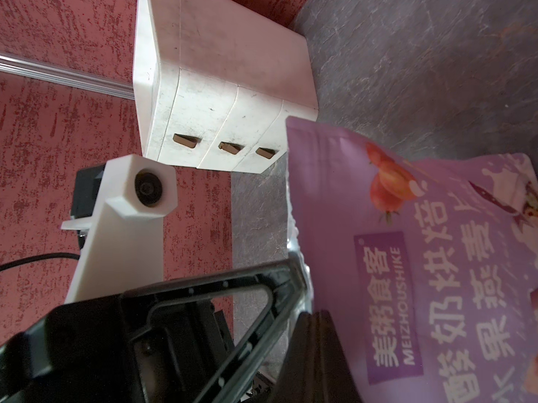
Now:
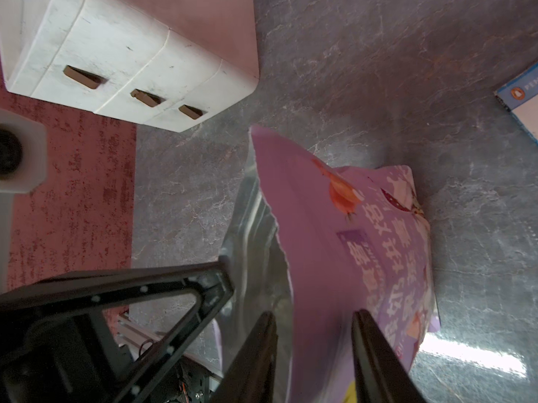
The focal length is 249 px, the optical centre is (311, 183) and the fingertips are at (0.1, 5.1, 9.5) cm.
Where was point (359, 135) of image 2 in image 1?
[424, 138]
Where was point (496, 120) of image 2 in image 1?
out of view
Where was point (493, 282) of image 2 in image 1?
out of view
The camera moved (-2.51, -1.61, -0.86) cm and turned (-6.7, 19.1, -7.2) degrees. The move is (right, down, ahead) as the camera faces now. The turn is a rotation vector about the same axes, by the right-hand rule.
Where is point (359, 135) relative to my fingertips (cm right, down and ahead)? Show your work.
Match in image 1: (424, 138)
Lens distortion: small, but non-square pixels can throw off triangulation
Depth by eye: about 32.3 cm
Right of the camera: about 6.3 cm
Down from the camera: about -5.9 cm
From the fingertips = (right, down, depth) - fingertips = (6.3, -5.9, 32.3) - (0.1, 5.1, 9.5) = (6.2, -11.0, 22.8) cm
If I closed now, would that point be between the fingertips? no
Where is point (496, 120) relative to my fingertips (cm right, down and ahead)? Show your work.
Match in image 1: out of view, so can't triangulate
Depth by eye: about 24.4 cm
Right of the camera: about 18.2 cm
Down from the camera: about -5.8 cm
From the fingertips = (right, down, depth) - fingertips = (18.2, -5.8, 24.4) - (0.1, 5.1, 9.5) = (18.1, -10.9, 14.9) cm
If I closed now, would that point be between the fingertips? no
